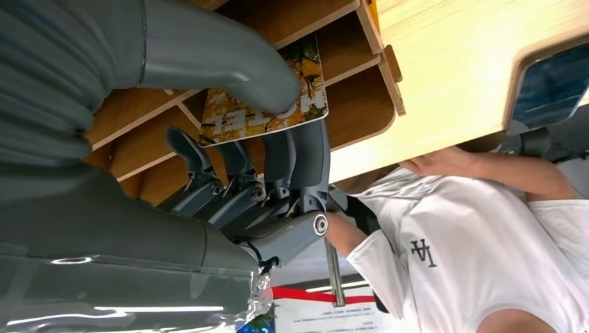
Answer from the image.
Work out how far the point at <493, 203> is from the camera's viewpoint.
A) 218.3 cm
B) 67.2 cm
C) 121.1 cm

B) 67.2 cm

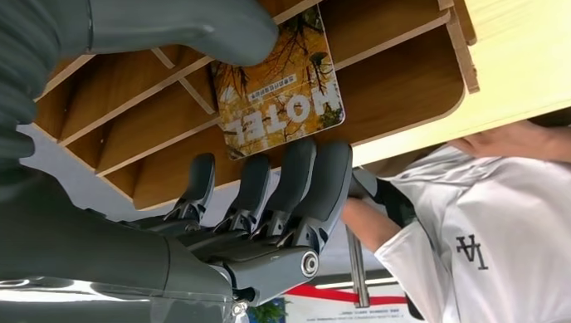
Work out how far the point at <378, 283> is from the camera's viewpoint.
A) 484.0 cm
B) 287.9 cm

A) 484.0 cm

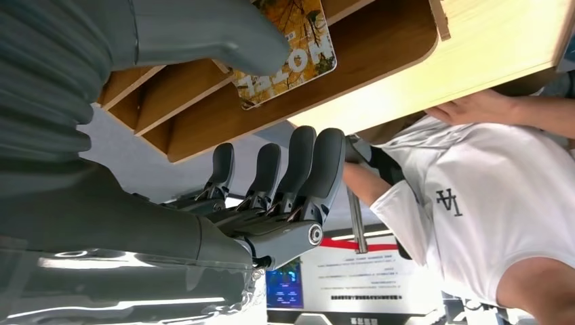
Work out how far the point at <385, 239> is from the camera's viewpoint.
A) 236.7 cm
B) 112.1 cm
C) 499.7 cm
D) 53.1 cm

C) 499.7 cm

